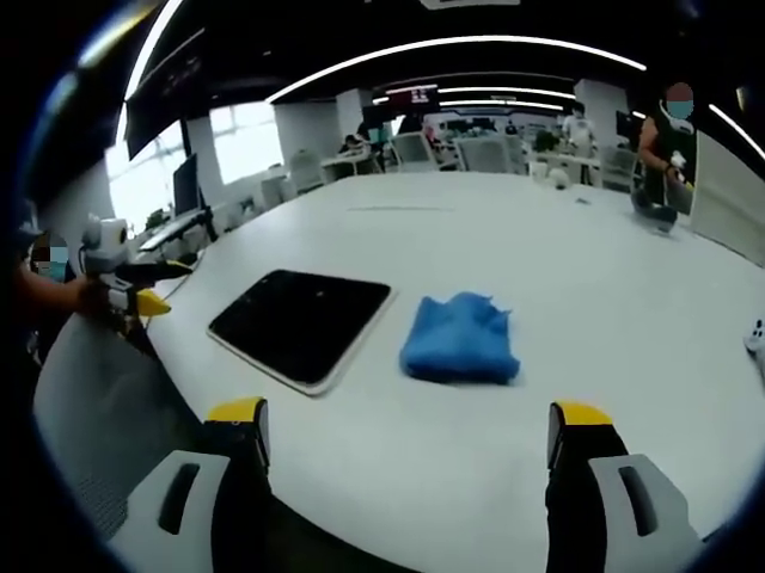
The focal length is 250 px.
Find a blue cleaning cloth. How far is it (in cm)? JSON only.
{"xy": [458, 343], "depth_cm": 19.1}
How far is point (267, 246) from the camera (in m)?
0.518
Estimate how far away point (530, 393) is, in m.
0.165
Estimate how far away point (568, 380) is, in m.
0.165
